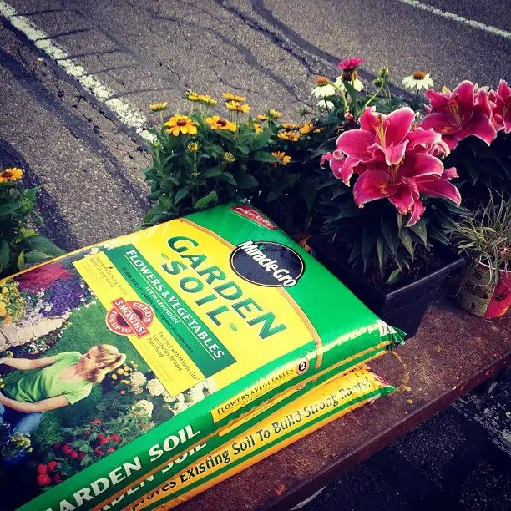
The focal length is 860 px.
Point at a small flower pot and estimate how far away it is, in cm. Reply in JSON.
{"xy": [396, 300], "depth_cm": 138.3}
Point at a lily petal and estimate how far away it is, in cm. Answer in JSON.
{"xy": [462, 103], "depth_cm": 144.5}
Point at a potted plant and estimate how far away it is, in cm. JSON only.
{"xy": [386, 202], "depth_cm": 134.3}
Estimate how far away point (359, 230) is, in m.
1.384
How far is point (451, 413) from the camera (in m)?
1.864
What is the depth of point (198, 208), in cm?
150.8
